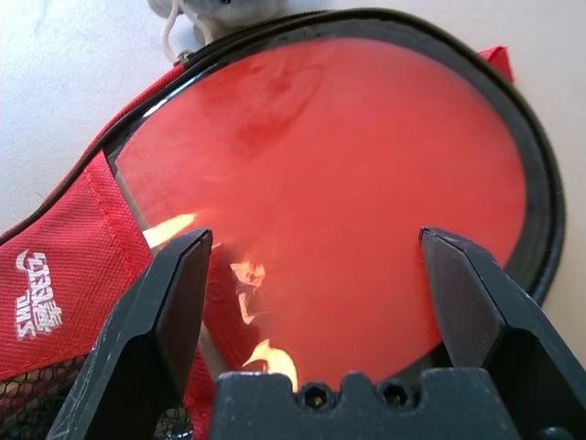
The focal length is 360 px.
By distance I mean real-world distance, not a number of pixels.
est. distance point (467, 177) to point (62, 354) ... 162mm
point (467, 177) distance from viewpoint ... 142mm
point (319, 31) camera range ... 173mm
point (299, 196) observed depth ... 139mm
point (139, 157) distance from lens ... 149mm
